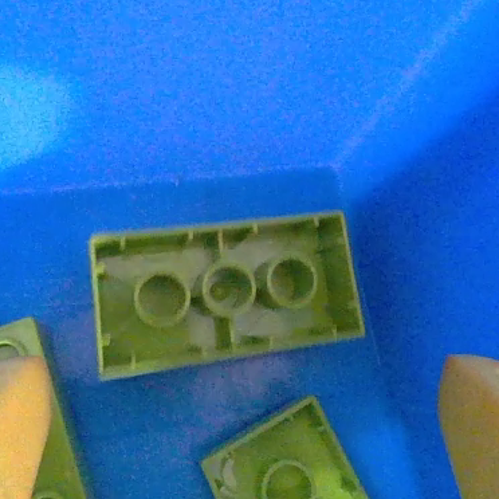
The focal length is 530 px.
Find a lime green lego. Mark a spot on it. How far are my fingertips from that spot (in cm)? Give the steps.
Where the fingertips would meet: pixel (243, 386), depth: about 9.3 cm
Lime green lego: pixel (203, 293), depth: about 12.8 cm
Forward = object depth - fingertip depth = 12.8 - 9.3 = 3.5 cm
Right of the fingertips: about -0.9 cm
Down from the fingertips: about -0.9 cm
Distance = sqrt(forward^2 + right^2 + down^2) = sqrt(3.5^2 + (-0.9)^2 + (-0.9)^2) = 3.7 cm
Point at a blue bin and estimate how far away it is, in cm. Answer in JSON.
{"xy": [73, 51], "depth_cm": 9.6}
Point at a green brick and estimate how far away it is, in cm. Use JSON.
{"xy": [290, 460], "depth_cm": 12.2}
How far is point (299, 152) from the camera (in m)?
0.15
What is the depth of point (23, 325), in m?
0.12
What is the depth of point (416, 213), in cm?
12.6
